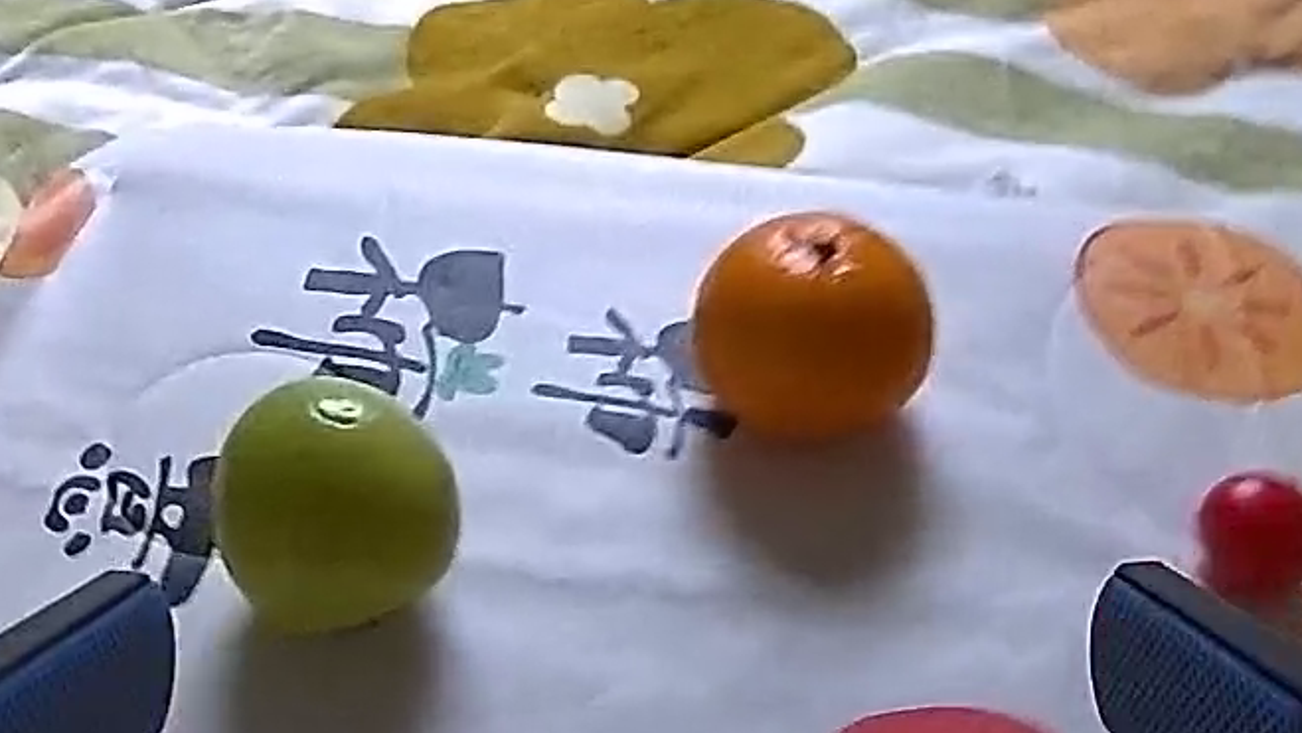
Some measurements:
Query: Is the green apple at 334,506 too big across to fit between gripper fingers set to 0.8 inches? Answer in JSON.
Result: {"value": true}
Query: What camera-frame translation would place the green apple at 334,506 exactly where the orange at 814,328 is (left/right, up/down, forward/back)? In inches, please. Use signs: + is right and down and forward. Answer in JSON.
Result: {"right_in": 4.2, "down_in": -1.4, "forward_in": 2.0}
